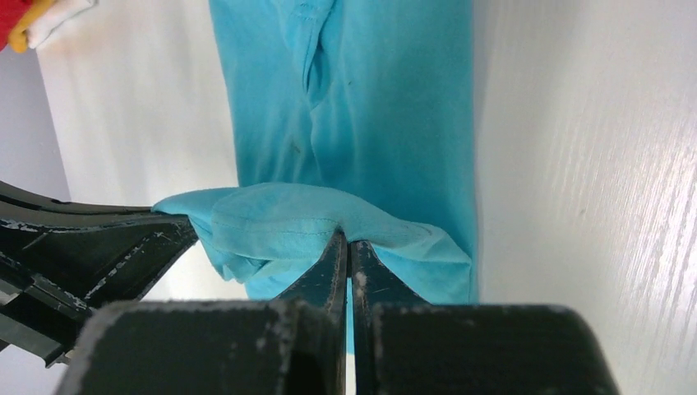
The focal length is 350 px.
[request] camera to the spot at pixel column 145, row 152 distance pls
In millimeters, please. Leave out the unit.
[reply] 395
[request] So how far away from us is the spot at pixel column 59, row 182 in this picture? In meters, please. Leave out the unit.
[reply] 0.606
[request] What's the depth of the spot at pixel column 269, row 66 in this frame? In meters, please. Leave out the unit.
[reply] 0.255
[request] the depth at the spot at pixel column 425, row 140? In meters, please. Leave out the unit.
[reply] 0.189
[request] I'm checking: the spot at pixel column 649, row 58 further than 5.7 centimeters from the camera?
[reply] Yes
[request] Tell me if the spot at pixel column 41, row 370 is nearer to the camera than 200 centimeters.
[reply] Yes
